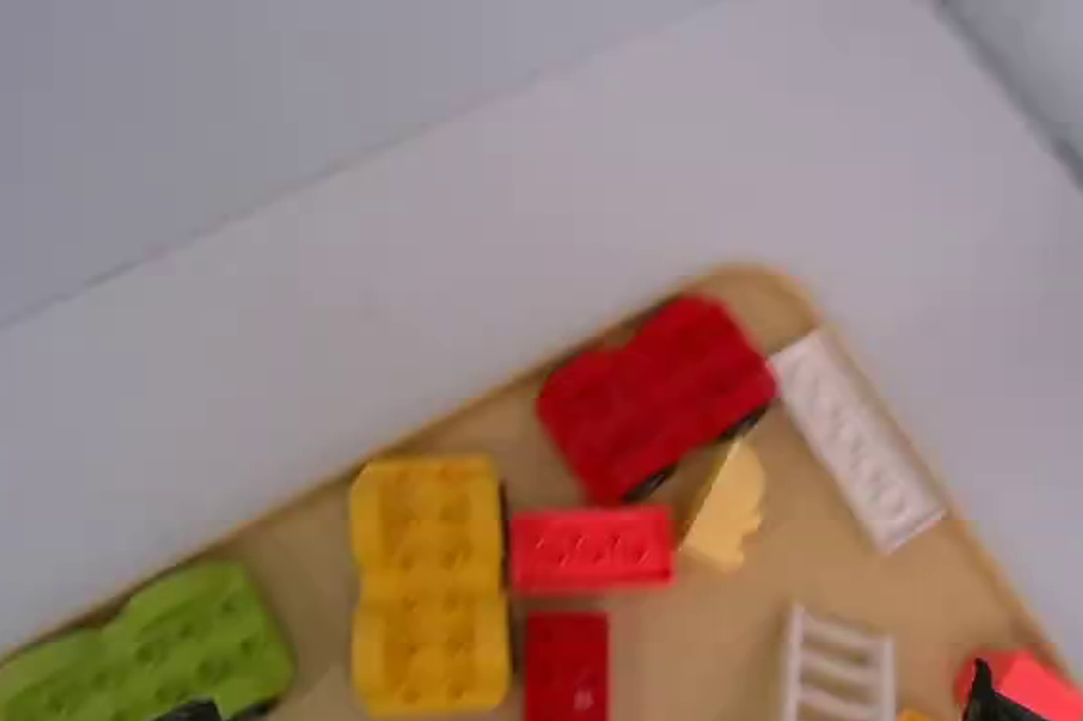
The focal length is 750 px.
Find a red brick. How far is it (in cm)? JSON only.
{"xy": [569, 702], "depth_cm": 27.7}
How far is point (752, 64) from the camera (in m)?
0.387
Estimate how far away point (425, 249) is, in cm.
34.4
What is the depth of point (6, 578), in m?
0.292
